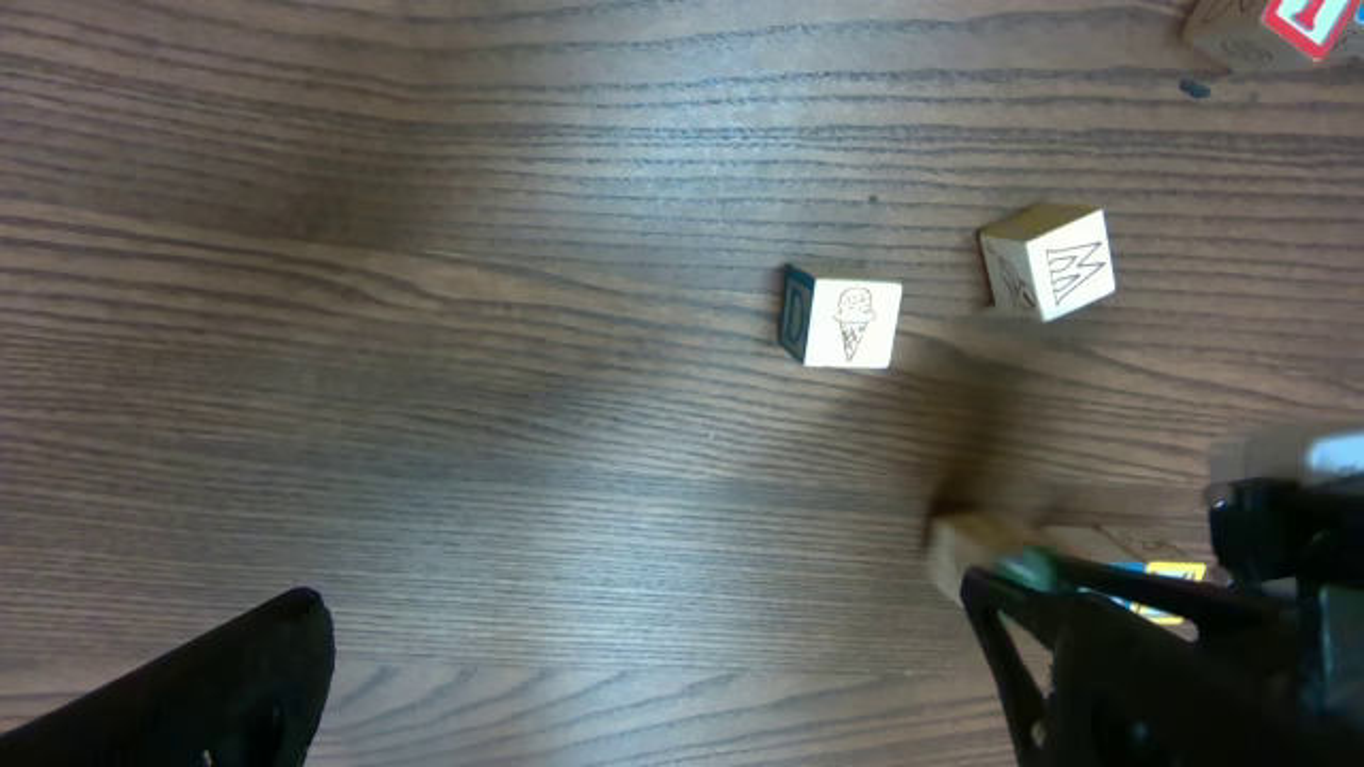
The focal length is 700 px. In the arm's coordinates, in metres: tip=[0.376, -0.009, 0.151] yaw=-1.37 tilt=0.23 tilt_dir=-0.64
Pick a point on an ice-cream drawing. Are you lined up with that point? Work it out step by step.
Ice-cream drawing: pixel (853, 324)
Where the gripper would land: (602, 348)
Error right in the image: about 0.080 m
Error up in the image: about 0.012 m
Image right, in the arm's axes = (cos(yaw), sin(yaw)) = (cos(-1.37), sin(-1.37)) = (0.199, -0.980)
Image up, in the arm's axes = (-sin(yaw), cos(yaw)) = (0.980, 0.199)
Move = error right * image right + error up * image up = 0.080 * (0.199, -0.980) + 0.012 * (0.980, 0.199) = (0.028, -0.076) m
Goal = tip + move = (0.376, -0.009) + (0.028, -0.076) = (0.404, -0.085) m
Length of the move = sqrt(0.028^2 + (-0.076)^2) = 0.081 m
Lined up (within 0.02 m)? 0.081 >= 0.02, so no
